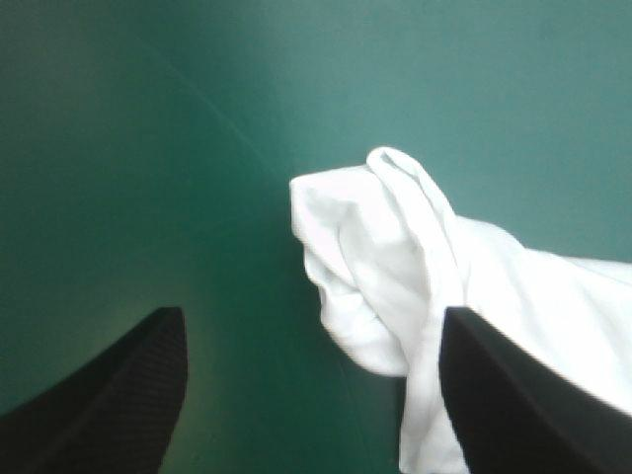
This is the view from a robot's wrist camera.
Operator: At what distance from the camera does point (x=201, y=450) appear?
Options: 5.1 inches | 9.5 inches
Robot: 9.5 inches
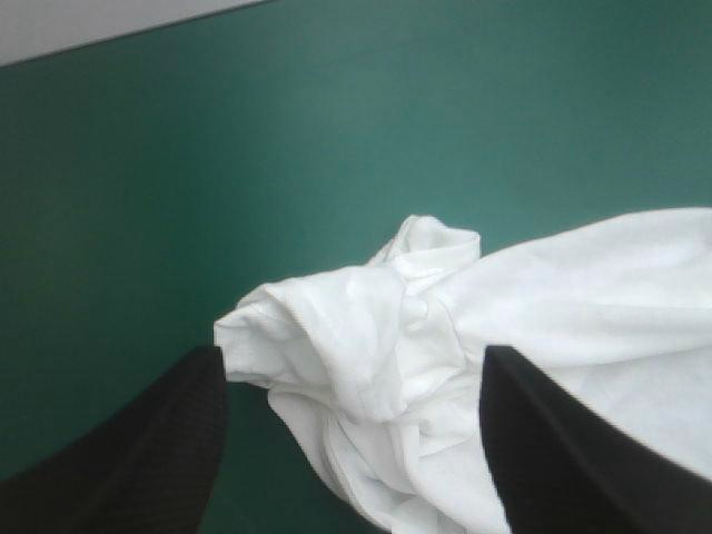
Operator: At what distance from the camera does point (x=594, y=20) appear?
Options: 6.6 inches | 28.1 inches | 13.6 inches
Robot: 13.6 inches
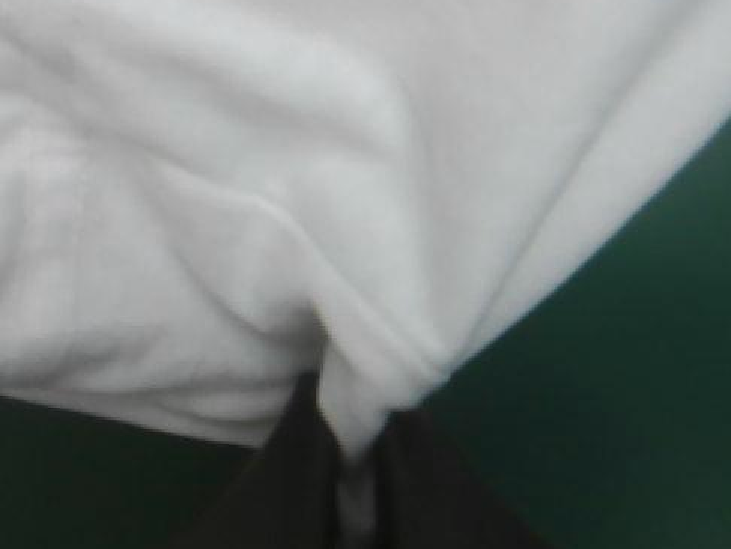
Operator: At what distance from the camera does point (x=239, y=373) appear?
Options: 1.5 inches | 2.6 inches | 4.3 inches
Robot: 4.3 inches
